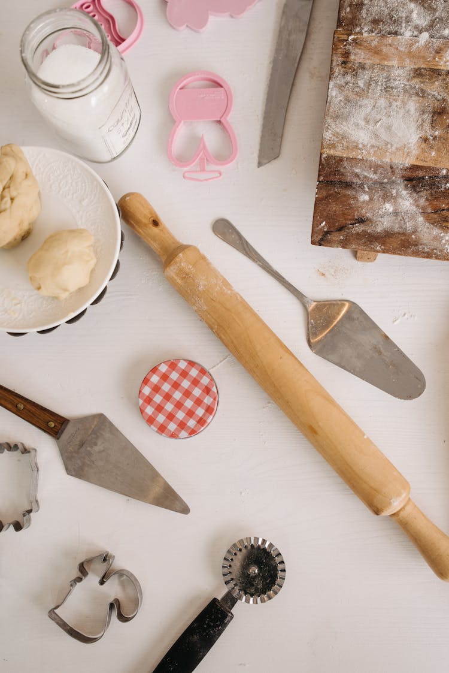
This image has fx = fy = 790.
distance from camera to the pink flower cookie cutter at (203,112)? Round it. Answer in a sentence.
From the viewpoint of this photo, the pink flower cookie cutter at (203,112) is 71 centimeters away.
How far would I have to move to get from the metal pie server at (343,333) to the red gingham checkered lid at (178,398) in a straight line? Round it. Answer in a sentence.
The direct distance between the metal pie server at (343,333) and the red gingham checkered lid at (178,398) works out to 16 centimeters.
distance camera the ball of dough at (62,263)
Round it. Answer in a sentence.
The ball of dough at (62,263) sits 60 centimeters from the camera.
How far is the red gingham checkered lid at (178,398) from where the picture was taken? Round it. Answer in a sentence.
The red gingham checkered lid at (178,398) sits 69 centimeters from the camera.
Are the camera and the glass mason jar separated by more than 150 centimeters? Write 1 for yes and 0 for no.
0
